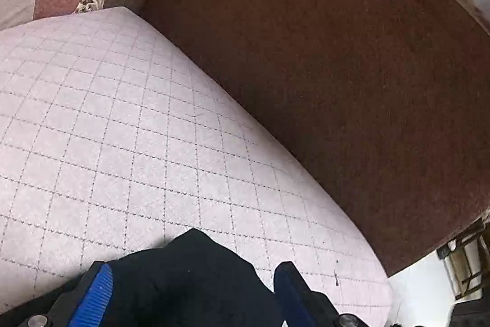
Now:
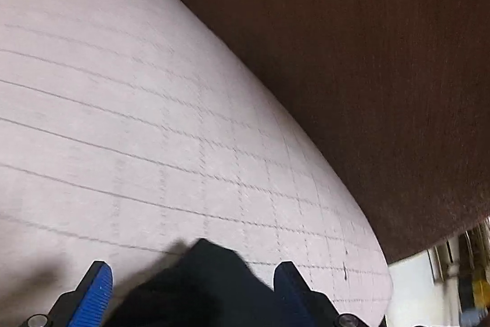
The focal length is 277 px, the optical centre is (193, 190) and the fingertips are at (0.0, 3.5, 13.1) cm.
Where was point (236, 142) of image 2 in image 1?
[228, 170]
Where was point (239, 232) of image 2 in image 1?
[230, 242]
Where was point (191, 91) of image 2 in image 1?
[189, 129]
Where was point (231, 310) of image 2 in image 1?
[222, 304]
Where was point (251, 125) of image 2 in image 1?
[241, 156]
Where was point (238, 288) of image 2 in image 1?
[234, 284]
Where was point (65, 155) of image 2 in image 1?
[85, 181]
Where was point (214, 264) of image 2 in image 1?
[208, 259]
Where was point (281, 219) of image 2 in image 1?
[270, 232]
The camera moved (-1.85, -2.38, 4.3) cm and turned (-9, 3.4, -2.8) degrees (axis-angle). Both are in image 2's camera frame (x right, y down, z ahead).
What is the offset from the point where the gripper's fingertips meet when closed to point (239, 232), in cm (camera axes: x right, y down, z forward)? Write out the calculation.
Same point in image 1: (230, 242)
Lens distortion: small
Corrected for the turn = (230, 242) rotated by (9, -3.4, 2.8) degrees = (211, 199)
Shift in y = 199 - 232 = -33 px
Pixels from centre = 199 - 190 = 9 px
Depth = (focal length × move down - pixels from centre × move ahead) / shift = (277 × (-2.38) - 9 × 4.3) / (-33) = (-659.26 - 38.7) / (-33) = -697.96 / (-33) = 21.2 cm
Right of the camera = (x - centre x) × depth / focal length = (239 - 193) × 21.2 / 277 = 3.5 cm
Down from the camera = (y - centre y) × depth / focal length = (232 - 190) × 21.2 / 277 = 3.2 cm
From the fingertips = (right, down, depth) - fingertips = (3.5, 3.2, 21.2) - (0.0, 3.5, 13.1) = (3.5, -0.3, 8.1) cm
Would closing now pinch that exact spot? no
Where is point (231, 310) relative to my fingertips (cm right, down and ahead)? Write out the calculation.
Same point in image 1: (222, 304)
Lens distortion: small
Corrected for the turn = (222, 304) rotated by (9, -3.4, 2.8) degrees = (200, 256)
Shift in y = 256 - 310 = -54 px
Pixels from centre = 256 - 190 = 66 px
Depth = (focal length × move down - pixels from centre × move ahead) / shift = (277 × (-2.38) - 66 × 4.3) / (-54) = (-659.26 - 283.8) / (-54) = -943.06 / (-54) = 17.5 cm
Right of the camera ≈ 2.6 cm
Down from the camera ≈ 8.1 cm
From the fingertips = (right, down, depth) - fingertips = (2.6, 8.1, 17.5) - (0.0, 3.5, 13.1) = (2.6, 4.6, 4.4) cm
Would closing now pinch that exact spot? no
